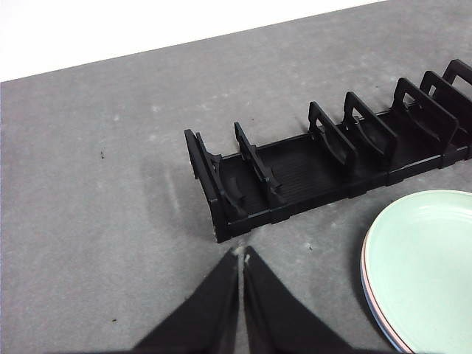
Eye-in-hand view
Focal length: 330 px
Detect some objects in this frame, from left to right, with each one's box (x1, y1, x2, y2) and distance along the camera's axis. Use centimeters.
- black dish rack: [184, 60, 472, 243], 45.2 cm
- pale green plate: [363, 190, 472, 354], 36.2 cm

